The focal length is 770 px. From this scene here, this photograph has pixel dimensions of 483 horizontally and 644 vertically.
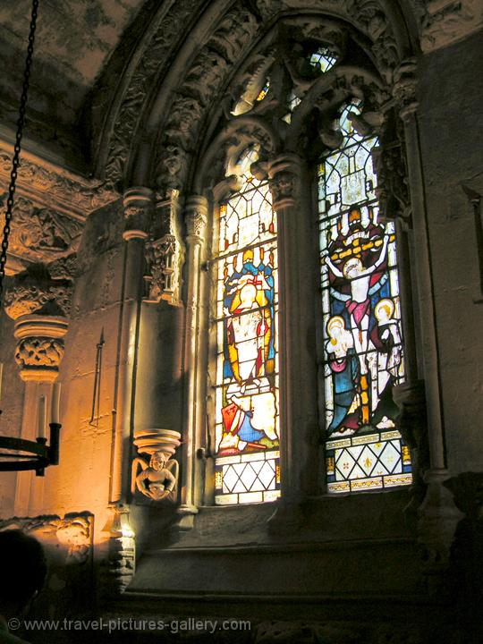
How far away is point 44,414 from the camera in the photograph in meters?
3.13

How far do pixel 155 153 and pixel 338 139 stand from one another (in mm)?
1657

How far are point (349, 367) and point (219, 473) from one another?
4.25ft

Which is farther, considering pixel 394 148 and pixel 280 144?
pixel 280 144

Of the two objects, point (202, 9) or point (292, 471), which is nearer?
point (292, 471)

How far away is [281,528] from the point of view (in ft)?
15.5

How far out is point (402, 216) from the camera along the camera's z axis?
4.52 m

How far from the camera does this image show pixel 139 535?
17.6 ft

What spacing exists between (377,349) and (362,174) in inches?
51.3

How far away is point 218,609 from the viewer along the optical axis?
14.9ft

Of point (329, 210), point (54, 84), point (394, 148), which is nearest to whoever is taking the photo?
point (394, 148)

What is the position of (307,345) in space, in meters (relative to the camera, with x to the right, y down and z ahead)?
(0.44, 0.16, 5.17)

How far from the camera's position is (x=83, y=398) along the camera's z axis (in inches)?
235

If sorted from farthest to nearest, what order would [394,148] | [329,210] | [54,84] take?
[54,84] > [329,210] > [394,148]

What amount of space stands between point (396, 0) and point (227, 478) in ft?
11.0

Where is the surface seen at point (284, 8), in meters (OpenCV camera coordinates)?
(0.34, -2.45, 6.02)

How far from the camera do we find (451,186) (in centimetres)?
411

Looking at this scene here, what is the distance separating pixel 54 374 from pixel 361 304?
8.85 feet

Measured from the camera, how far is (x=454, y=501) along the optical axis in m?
3.67

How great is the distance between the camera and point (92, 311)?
20.5 feet

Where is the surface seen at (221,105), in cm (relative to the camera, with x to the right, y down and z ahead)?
(-17, -180, 641)

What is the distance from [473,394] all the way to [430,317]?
1.58 ft
